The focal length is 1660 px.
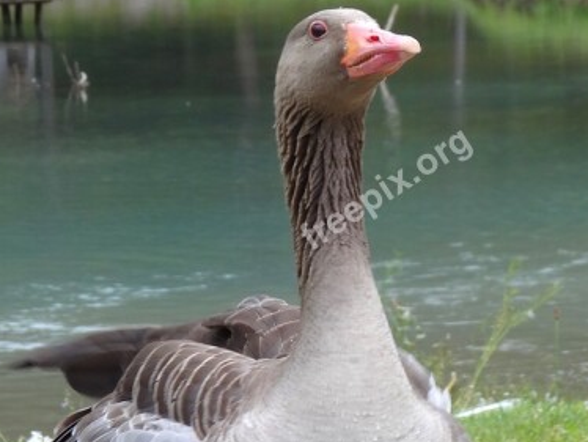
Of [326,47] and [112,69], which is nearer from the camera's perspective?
[326,47]

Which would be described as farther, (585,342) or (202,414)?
(585,342)

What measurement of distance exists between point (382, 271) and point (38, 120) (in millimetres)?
10369

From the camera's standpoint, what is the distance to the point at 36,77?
26.5 m

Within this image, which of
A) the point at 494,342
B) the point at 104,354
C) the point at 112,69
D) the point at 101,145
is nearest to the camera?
the point at 104,354

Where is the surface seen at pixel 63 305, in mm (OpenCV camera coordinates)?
(-1643, 609, 12023)

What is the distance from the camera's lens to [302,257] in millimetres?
3864

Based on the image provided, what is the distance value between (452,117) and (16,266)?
867 cm

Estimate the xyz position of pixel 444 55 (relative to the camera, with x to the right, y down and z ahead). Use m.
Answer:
(2.53, -2.79, 27.87)

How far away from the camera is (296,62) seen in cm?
388

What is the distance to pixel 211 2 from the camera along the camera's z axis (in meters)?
42.3

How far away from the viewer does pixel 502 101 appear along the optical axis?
22044mm

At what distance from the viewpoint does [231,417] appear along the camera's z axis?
3.66 metres

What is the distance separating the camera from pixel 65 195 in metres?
16.5

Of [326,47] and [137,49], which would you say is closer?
[326,47]

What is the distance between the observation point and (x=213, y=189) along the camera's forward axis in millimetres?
16483

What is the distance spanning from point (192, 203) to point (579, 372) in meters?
6.59

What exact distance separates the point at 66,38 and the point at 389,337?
30610mm

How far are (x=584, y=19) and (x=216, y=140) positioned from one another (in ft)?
52.2

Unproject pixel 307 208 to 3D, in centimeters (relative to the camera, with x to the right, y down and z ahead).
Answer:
(3, -3, 393)

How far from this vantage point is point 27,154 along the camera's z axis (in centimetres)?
1892

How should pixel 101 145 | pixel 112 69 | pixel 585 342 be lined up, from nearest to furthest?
pixel 585 342 → pixel 101 145 → pixel 112 69

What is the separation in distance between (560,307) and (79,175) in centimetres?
745
